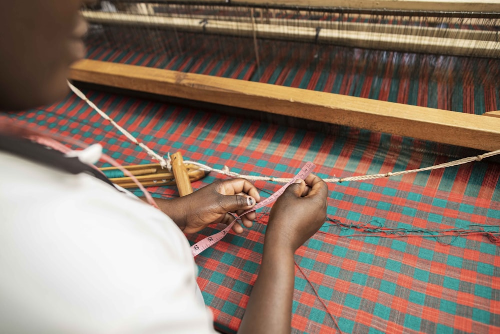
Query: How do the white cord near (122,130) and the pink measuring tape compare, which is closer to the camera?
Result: The pink measuring tape.
